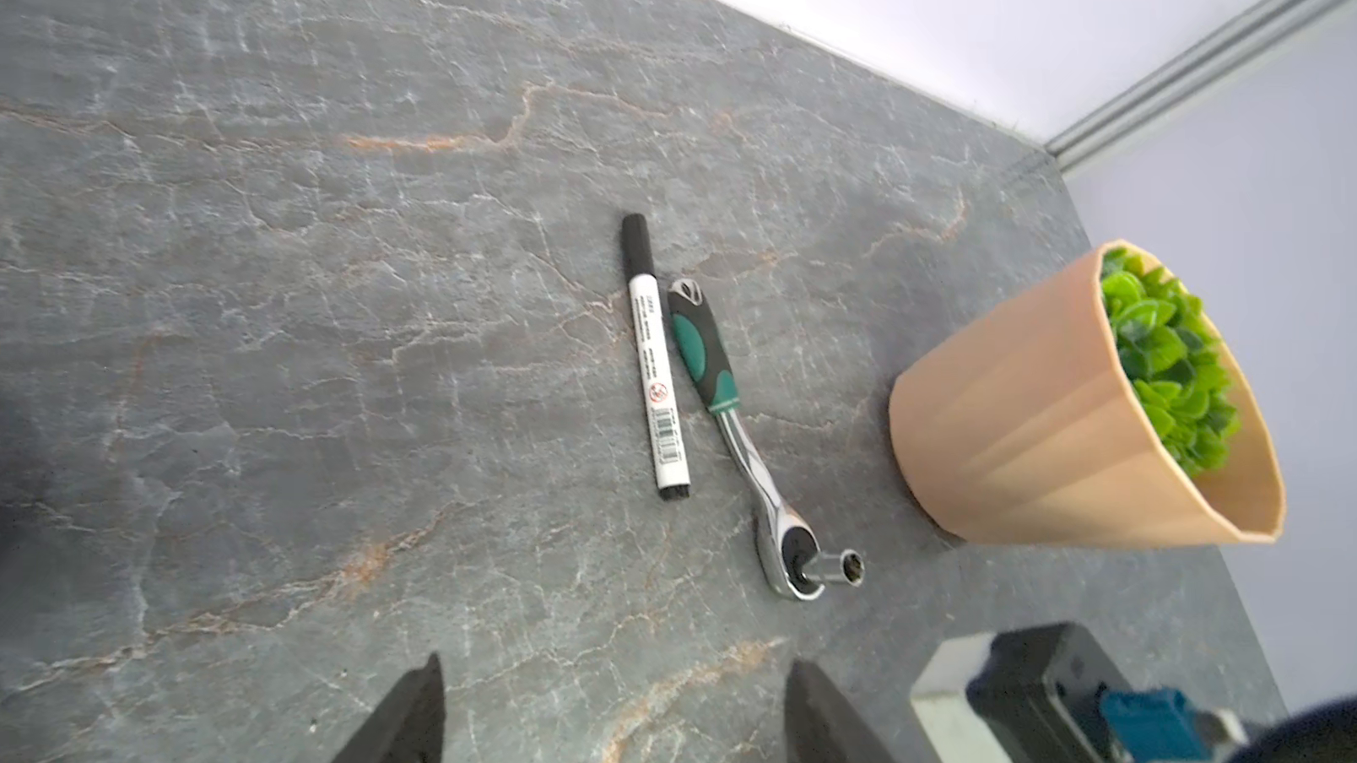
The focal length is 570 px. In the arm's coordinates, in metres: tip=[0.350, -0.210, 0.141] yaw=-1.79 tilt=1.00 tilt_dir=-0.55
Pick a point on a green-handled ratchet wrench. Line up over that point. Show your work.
Green-handled ratchet wrench: at (801, 567)
Where the gripper would land: (434, 687)
Gap right in the picture ≈ 0.154 m
Gap up in the picture ≈ 0.044 m
Picture right, in the arm's axes = (cos(yaw), sin(yaw)) = (cos(-1.79), sin(-1.79)) = (-0.217, -0.976)
Picture up, in the arm's axes = (-sin(yaw), cos(yaw)) = (0.976, -0.217)
Move = gap right · picture right + gap up · picture up = 0.154 · (-0.217, -0.976) + 0.044 · (0.976, -0.217) = (0.010, -0.160) m
Target = tip + move = (0.350, -0.210) + (0.010, -0.160) = (0.360, -0.370) m
Length of the move = √(0.010² + (-0.160)²) = 0.160 m
Lined up before moving (within 0.02 m)? 0.160 ≥ 0.02, so no
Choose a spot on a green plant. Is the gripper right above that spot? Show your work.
Green plant: at (1160, 332)
Where the gripper would land: (434, 687)
Gap right in the picture ≈ 0.271 m
Gap up in the picture ≈ 0.129 m
Picture right, in the arm's axes = (cos(yaw), sin(yaw)) = (cos(-1.79), sin(-1.79)) = (-0.217, -0.976)
Picture up, in the arm's axes = (-sin(yaw), cos(yaw)) = (0.976, -0.217)
Move = gap right · picture right + gap up · picture up = 0.271 · (-0.217, -0.976) + 0.129 · (0.976, -0.217) = (0.067, -0.292) m
Target = tip + move = (0.350, -0.210) + (0.067, -0.292) = (0.417, -0.502) m
Length of the move = √(0.067² + (-0.292)²) = 0.300 m
Lined up (within 0.02 m)? 0.300 ≥ 0.02, so no
